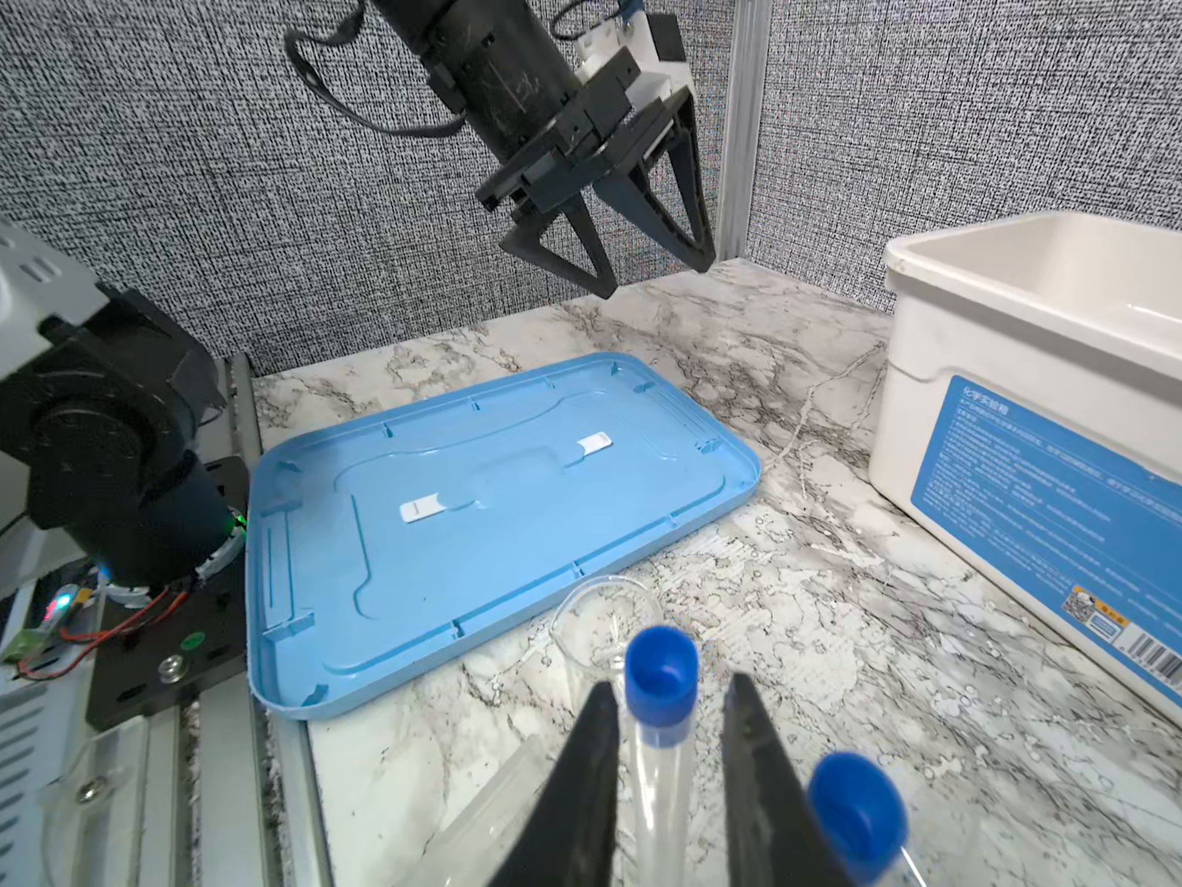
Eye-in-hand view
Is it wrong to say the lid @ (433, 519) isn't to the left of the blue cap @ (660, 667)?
Yes
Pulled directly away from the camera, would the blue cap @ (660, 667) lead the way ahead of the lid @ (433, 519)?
No
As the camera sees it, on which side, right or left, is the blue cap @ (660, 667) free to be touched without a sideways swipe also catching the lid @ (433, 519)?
Right
